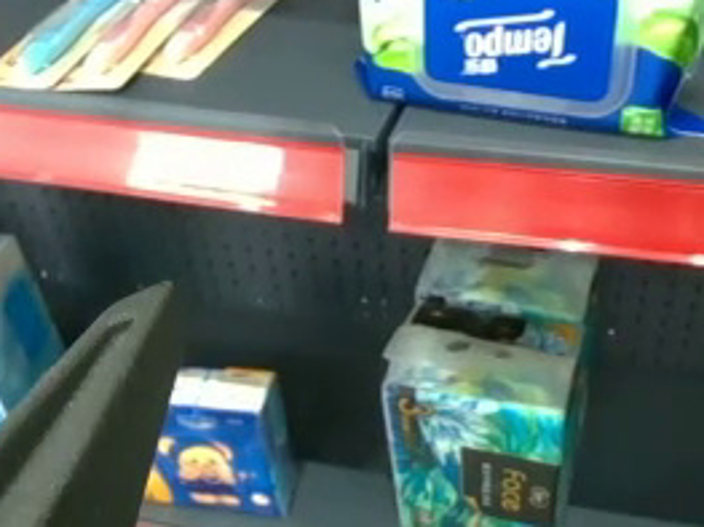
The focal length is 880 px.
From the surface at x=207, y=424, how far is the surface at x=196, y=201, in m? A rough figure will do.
0.25 m
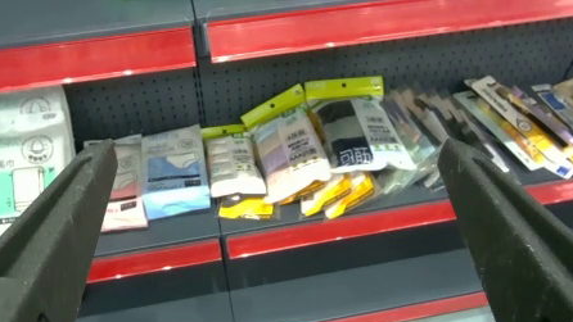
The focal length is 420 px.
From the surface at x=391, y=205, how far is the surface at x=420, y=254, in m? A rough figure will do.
0.47 m
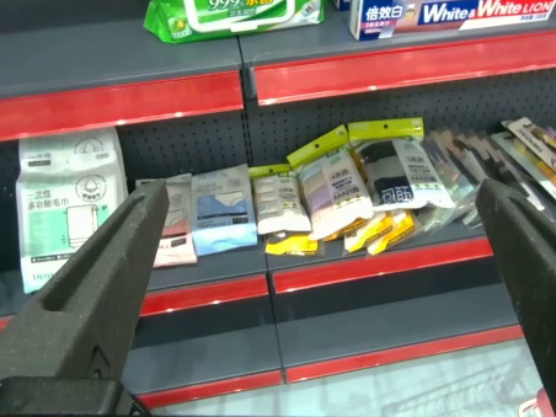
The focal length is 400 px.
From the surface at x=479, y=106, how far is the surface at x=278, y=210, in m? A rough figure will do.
0.53 m
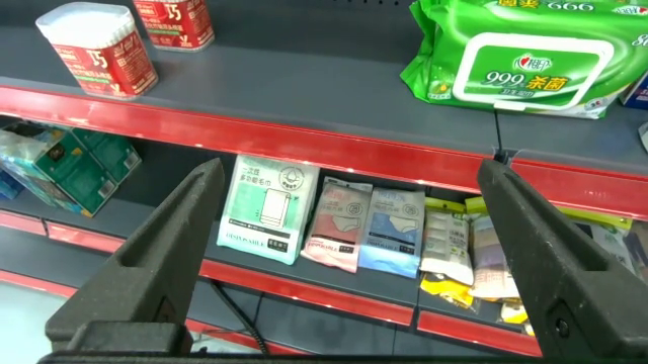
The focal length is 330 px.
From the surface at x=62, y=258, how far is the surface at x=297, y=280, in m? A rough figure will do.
0.94 m
